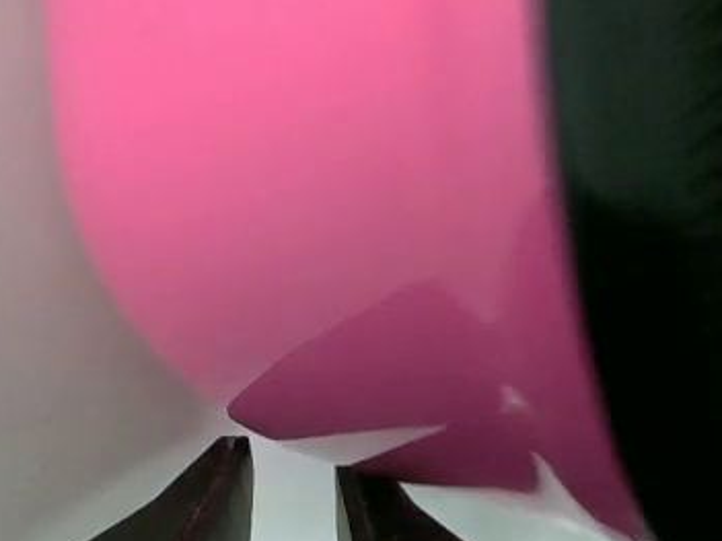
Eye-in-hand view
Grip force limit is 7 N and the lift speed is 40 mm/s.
Length of the straight line joining the spot at pixel (219, 400) and the spot at pixel (383, 206)? In cm, please.
Answer: About 6.1 centimetres.
Camera distance of the spot at (276, 107)? In cm, please.
Answer: About 9.2 centimetres.
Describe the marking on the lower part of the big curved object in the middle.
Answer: A darker, pointed patch
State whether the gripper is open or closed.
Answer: The gripper is open, with a gap between its two fingertips.
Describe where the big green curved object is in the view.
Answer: The big curved object filling the middle of the view is pink, not green.
Estimate the true distance between the spot at pixel (99, 369) and the spot at (276, 107). In cm, please.
Answer: About 6.2 centimetres.
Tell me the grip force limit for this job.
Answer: 7 N
Please identify which of the spot at pixel (99, 369) and the spot at pixel (718, 198) is nearest the camera.
Answer: The spot at pixel (718, 198).
